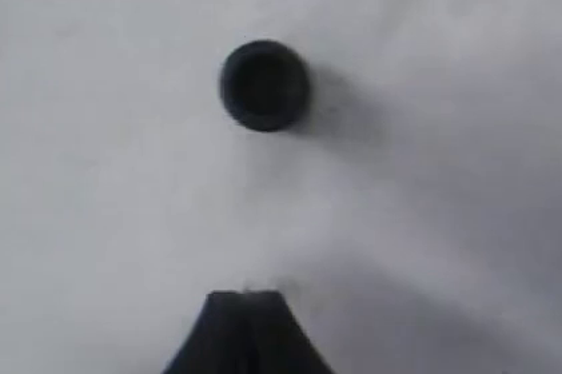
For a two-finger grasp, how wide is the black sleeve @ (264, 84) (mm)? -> 18 millimetres.
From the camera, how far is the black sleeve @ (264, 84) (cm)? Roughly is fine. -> 13 centimetres.
